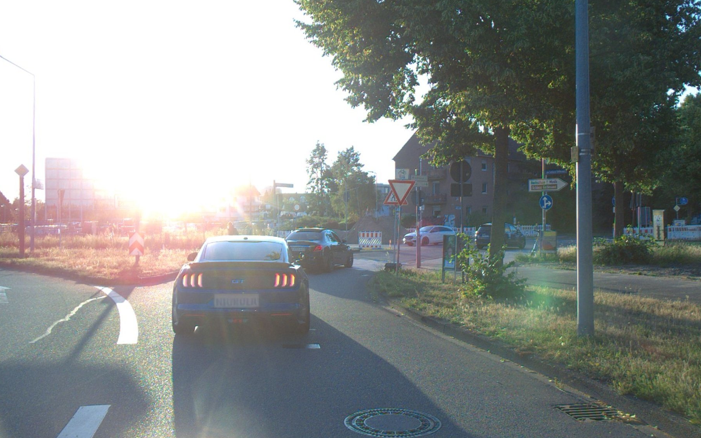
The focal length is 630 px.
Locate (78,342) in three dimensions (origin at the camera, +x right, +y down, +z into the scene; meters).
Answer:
(-3.60, 1.56, 8.34)

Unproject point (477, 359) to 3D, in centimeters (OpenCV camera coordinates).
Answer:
(148, 157, 732)

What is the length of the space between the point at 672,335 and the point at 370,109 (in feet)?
28.4

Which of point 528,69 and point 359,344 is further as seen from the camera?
point 528,69

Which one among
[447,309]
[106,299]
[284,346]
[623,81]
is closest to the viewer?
[284,346]

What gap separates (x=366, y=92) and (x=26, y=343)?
851 cm

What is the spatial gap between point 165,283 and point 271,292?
33.0 feet

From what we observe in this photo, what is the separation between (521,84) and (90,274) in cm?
1402

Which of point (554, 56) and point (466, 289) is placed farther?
point (466, 289)

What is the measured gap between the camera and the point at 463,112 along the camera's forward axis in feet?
32.1

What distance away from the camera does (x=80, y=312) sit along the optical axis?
11282 mm

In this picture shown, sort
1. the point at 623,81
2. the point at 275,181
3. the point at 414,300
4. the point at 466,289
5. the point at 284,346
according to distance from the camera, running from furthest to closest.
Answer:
the point at 275,181 > the point at 466,289 > the point at 414,300 > the point at 623,81 > the point at 284,346

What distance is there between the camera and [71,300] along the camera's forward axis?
12.9m

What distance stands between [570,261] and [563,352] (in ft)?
59.3

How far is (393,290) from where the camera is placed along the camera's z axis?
1406 cm

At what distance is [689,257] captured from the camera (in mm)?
22273

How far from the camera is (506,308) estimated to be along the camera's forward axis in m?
11.0

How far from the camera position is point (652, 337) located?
26.0 feet

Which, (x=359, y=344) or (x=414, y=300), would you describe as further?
(x=414, y=300)

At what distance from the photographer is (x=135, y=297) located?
45.0ft

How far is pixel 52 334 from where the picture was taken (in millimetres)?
9112

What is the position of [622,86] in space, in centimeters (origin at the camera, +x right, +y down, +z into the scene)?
(433, -202, 992)

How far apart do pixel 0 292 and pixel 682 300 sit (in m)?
14.6
